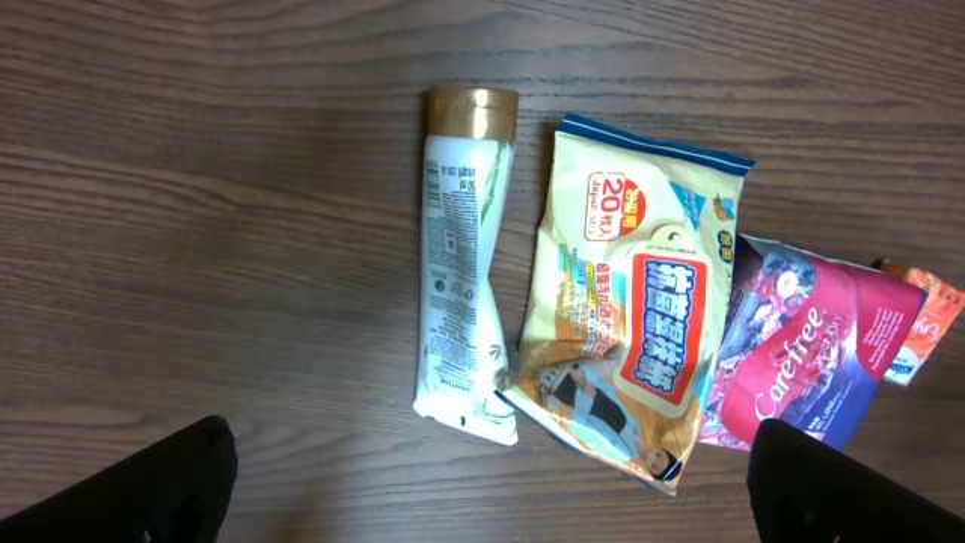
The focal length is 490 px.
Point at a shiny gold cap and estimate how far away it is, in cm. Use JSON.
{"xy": [471, 110], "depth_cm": 24.4}
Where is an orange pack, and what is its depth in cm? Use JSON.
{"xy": [937, 288], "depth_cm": 32.3}
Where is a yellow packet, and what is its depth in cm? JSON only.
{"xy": [635, 242], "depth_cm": 27.7}
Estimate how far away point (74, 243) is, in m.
0.287
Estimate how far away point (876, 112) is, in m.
0.312
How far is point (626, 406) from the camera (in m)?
0.288
